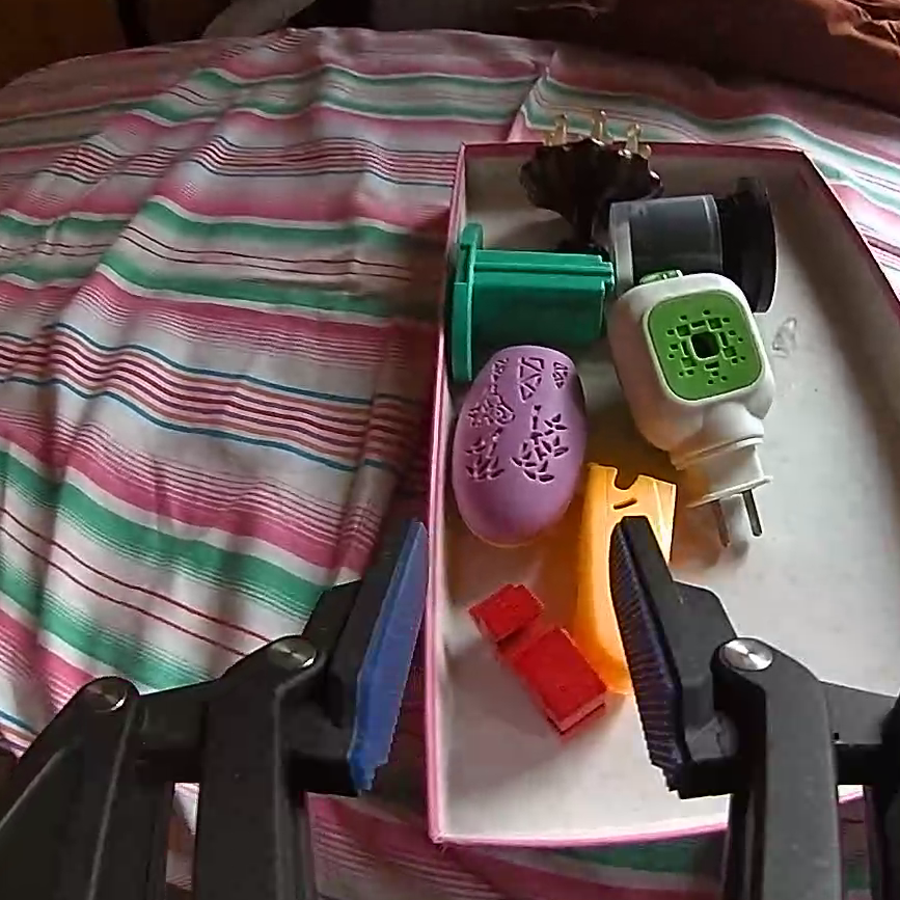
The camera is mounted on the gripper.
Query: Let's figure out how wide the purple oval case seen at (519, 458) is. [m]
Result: That'd be about 0.044 m.
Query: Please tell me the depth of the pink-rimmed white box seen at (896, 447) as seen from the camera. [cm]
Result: Roughly 22.4 cm from the viewpoint.
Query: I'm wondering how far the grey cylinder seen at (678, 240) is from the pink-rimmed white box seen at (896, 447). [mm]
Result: Around 123 mm, point to point.
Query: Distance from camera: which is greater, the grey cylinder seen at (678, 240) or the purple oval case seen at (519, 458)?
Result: The grey cylinder.
